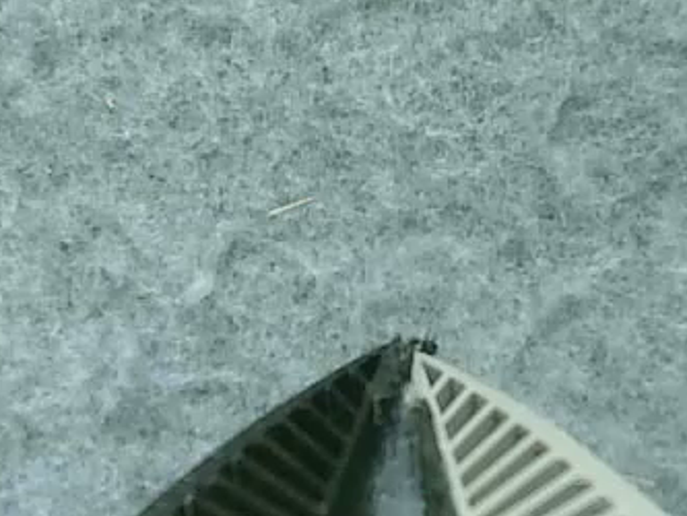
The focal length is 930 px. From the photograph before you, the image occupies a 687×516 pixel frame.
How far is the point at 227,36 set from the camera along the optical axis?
15.1 centimetres

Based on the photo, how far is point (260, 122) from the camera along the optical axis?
14.9cm

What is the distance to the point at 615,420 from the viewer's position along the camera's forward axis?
0.131m

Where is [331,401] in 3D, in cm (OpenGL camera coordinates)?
(-0.1, -1.8, -11.6)

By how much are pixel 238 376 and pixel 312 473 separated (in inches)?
1.73

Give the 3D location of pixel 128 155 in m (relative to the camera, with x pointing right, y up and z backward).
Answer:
(-0.034, 0.017, -0.154)

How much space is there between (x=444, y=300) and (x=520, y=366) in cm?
1.5

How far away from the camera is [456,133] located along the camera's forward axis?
141 millimetres

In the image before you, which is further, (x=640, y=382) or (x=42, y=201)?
(x=42, y=201)

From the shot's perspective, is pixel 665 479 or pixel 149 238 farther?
pixel 149 238

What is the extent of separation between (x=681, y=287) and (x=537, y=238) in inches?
0.86

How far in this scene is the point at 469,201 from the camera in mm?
139

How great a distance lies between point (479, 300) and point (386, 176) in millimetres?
24

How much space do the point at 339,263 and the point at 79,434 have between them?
4.9 cm

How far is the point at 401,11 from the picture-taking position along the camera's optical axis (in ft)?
0.474

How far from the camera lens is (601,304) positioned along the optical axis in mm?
133

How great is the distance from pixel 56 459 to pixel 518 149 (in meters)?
0.087

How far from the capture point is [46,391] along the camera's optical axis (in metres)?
0.154

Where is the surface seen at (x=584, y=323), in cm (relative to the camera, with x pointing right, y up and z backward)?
(3.5, -1.0, -13.4)

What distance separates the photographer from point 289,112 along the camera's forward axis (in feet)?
0.484

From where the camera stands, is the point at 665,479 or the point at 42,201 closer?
the point at 665,479
